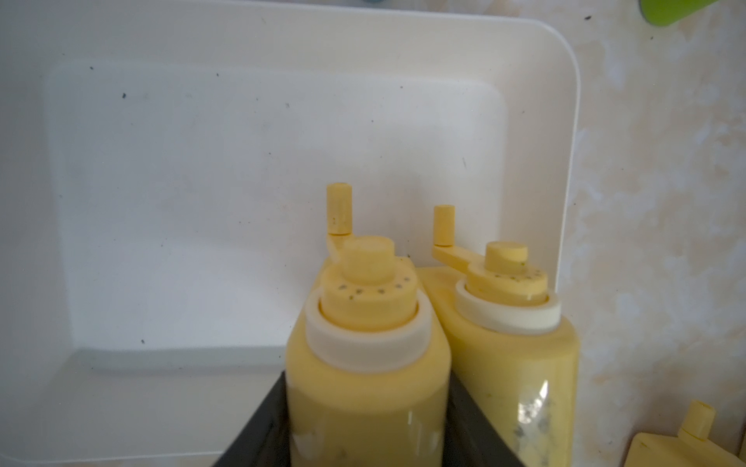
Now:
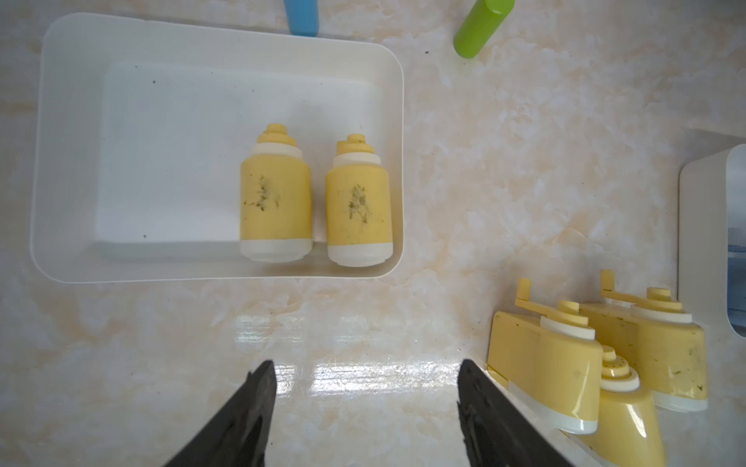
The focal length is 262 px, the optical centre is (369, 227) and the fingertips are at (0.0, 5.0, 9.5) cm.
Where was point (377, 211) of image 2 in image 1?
[566, 437]
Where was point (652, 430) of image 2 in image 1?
out of view
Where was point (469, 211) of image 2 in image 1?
[621, 292]
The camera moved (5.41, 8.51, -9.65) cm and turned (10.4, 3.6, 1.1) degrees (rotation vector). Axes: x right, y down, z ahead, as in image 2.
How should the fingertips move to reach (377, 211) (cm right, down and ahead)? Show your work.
Match in image 1: (566, 437)
Lens distortion: small
Corrected for the turn = (566, 437) rotated by (-10.4, -3.6, -1.1) degrees = (579, 511)
Disparity in y = 511 - 211 = 300 px
Pixels from centre = 511 - 227 = 284 px
Depth = (focal length * move down - pixels from centre * move ahead) / disparity = (262 * 8.51 - 284 * (-9.65)) / 300 = (2229.62 - (-2740.6)) / 300 = 4970.22 / 300 = 16.6 cm
Right of the camera = (x - centre x) * depth / focal length = (377 - 369) * 16.6 / 262 = 0.5 cm
Down from the camera = (y - centre y) * depth / focal length = (211 - 227) * 16.6 / 262 = -1.0 cm
From the fingertips = (right, down, depth) - fingertips = (0.5, -1.0, 16.6) - (0.0, 5.0, 9.5) = (0.5, -6.0, 7.1) cm
Between the fingers? no
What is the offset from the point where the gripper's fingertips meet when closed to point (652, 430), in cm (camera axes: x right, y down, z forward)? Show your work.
Match in image 1: out of view, so can't triangulate
Estimated depth ~ 19.3 cm
Right of the camera ~ 20.9 cm
Down from the camera ~ 14.0 cm
From the fingertips = (right, down, depth) - fingertips = (20.9, 14.0, 19.3) - (0.0, 5.0, 9.5) = (20.9, 9.0, 9.8) cm
Between the fingers? no
